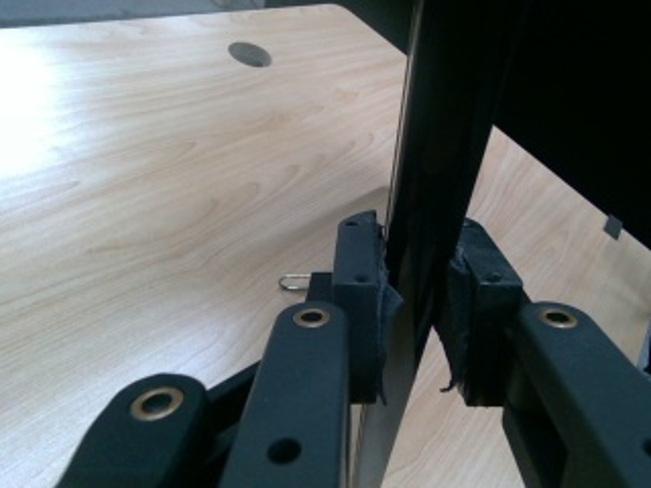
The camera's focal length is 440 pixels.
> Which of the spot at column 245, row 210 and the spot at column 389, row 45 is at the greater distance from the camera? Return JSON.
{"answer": "spot at column 389, row 45"}
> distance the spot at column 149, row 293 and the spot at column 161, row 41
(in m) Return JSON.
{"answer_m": 0.303}
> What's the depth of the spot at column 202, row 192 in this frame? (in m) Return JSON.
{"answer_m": 0.357}
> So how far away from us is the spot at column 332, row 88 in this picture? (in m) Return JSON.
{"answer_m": 0.518}
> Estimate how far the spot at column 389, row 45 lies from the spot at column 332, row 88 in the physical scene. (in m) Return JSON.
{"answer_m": 0.187}
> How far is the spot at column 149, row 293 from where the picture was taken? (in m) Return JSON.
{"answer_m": 0.290}
